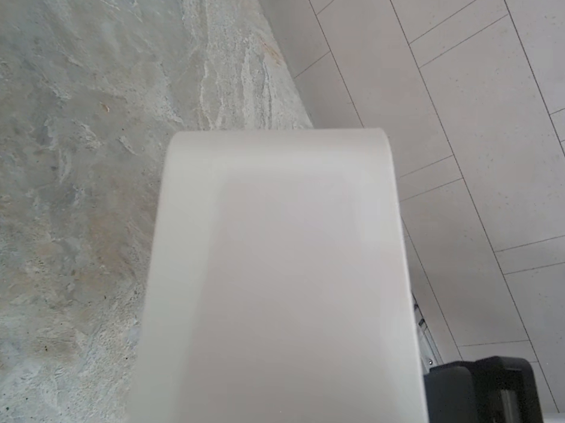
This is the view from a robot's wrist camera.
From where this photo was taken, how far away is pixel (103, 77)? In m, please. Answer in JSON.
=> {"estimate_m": 0.433}
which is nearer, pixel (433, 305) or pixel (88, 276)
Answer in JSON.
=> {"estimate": "pixel (88, 276)"}
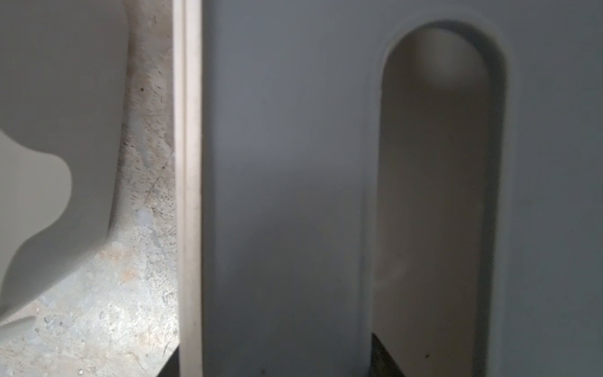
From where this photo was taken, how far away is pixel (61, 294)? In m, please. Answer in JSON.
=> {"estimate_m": 0.128}
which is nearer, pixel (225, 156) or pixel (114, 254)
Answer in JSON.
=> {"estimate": "pixel (225, 156)"}
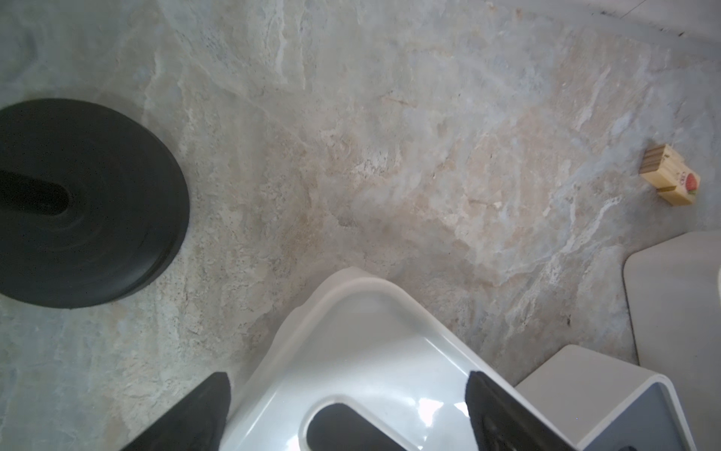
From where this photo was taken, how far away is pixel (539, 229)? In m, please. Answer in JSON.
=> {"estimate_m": 0.230}
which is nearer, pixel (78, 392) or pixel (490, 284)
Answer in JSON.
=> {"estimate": "pixel (78, 392)"}
